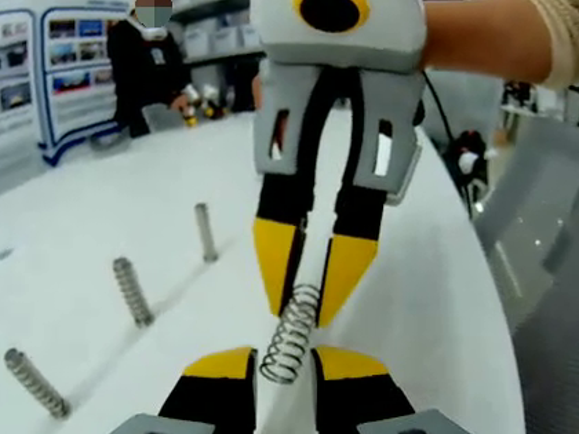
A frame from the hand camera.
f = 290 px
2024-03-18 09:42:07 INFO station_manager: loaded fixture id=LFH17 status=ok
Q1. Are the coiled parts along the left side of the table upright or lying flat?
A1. They are standing upright on the table.

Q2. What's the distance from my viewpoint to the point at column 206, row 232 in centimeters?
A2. around 26.3 centimetres

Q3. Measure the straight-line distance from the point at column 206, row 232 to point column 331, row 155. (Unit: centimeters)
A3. around 41.3 centimetres

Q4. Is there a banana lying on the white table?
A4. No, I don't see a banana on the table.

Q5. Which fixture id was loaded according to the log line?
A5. LFH17

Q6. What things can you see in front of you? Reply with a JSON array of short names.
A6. ["metal springs", "white table", "grey gripper with black and yellow fingers", "display boards", "person in dark clothes", "shelves"]

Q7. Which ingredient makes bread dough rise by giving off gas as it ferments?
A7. Yeast

